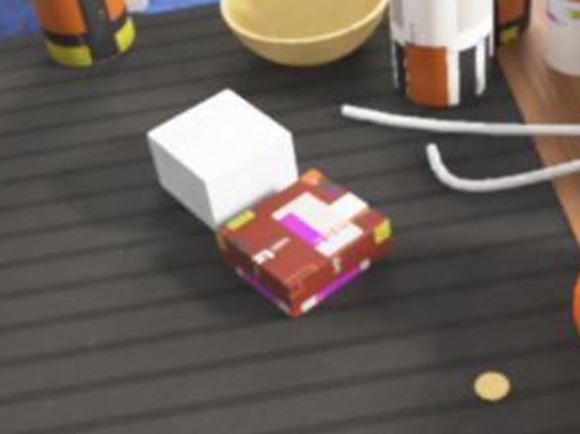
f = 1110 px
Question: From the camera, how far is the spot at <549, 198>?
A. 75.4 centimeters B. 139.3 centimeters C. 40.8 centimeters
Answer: A. 75.4 centimeters

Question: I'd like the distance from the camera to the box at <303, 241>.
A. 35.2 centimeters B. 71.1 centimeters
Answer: B. 71.1 centimeters

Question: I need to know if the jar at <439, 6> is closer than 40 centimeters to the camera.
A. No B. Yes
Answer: A. No

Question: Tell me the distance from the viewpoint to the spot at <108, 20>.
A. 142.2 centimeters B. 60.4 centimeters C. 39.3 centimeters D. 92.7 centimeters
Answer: D. 92.7 centimeters

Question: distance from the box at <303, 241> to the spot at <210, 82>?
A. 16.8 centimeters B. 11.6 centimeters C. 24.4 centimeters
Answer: C. 24.4 centimeters

